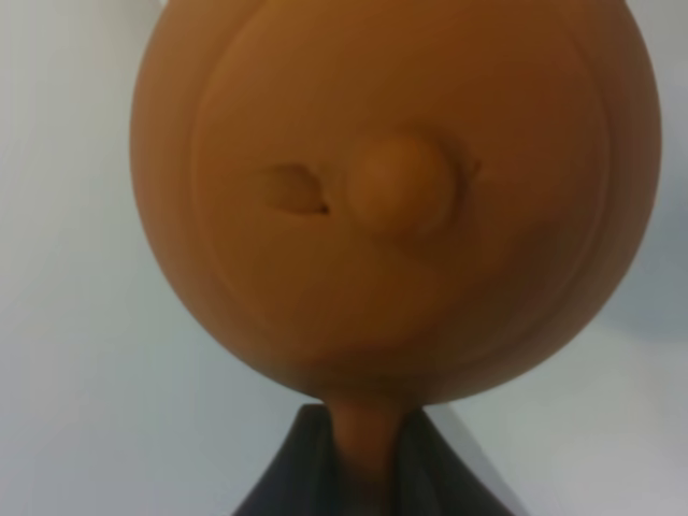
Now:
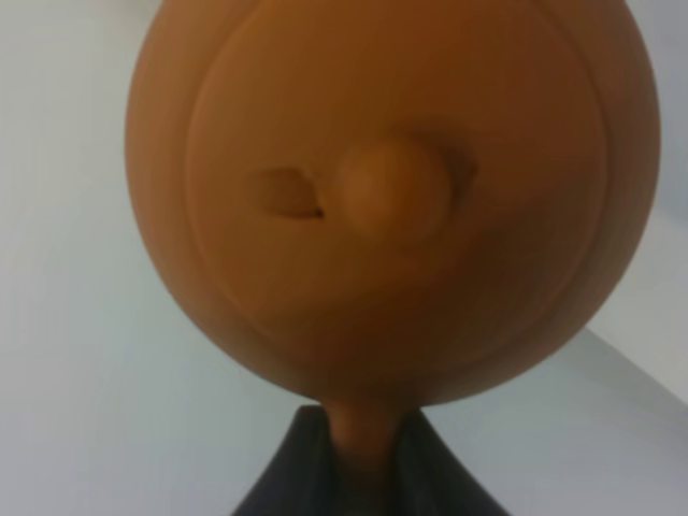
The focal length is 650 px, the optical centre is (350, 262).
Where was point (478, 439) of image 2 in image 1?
[271, 417]
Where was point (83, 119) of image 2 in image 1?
out of view
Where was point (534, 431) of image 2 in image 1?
hidden
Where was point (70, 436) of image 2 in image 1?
out of view
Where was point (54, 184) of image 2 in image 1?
out of view
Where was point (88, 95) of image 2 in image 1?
out of view
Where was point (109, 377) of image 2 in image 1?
out of view
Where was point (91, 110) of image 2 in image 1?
out of view
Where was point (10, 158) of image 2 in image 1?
out of view
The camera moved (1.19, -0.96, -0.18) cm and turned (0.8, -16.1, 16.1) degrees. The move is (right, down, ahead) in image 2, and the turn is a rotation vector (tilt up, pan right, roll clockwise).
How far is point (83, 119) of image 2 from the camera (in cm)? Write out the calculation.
Match in image 1: out of view, so can't triangulate
Depth by eye ≈ 33.6 cm
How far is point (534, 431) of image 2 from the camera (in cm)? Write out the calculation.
Match in image 1: hidden, so can't triangulate
Depth by eye ≈ 32.5 cm
